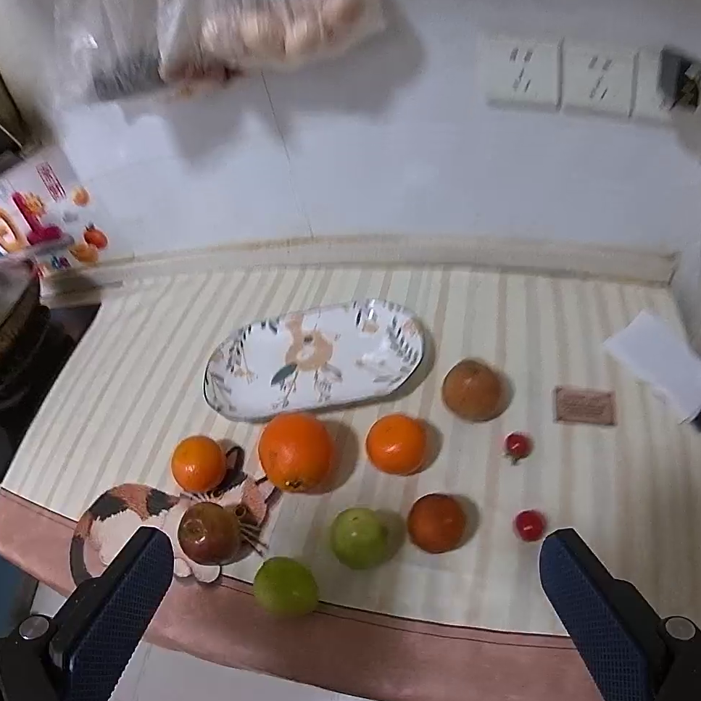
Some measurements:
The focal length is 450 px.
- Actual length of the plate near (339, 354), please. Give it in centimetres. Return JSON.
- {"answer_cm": 28.2}
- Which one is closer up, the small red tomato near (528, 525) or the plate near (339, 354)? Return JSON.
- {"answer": "small red tomato"}
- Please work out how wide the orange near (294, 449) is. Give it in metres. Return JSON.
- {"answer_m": 0.074}
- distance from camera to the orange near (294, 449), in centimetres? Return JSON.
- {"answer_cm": 42.6}
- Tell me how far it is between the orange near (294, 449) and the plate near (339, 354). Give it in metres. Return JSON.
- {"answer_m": 0.176}
